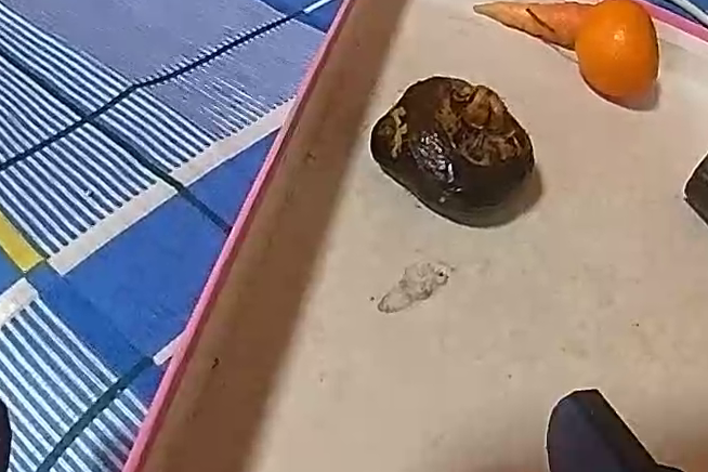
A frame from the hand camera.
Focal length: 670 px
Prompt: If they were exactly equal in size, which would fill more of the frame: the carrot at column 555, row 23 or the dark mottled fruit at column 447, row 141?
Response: The dark mottled fruit.

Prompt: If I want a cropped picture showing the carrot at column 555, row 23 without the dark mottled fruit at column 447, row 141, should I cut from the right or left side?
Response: Left.

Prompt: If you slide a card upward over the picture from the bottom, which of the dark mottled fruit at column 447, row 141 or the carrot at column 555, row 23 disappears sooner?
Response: The dark mottled fruit.

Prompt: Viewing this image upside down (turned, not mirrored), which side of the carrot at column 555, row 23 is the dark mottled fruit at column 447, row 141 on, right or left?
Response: Right.

